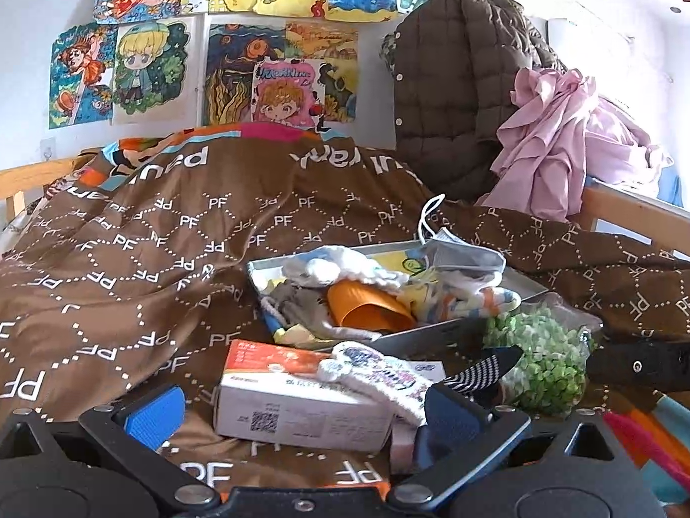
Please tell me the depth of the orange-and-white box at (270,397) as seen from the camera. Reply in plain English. The range from the camera to the orange-and-white box at (270,397) is 24.8 cm.
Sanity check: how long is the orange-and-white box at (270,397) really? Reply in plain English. The span of the orange-and-white box at (270,397) along its longest direction is 12.3 cm.
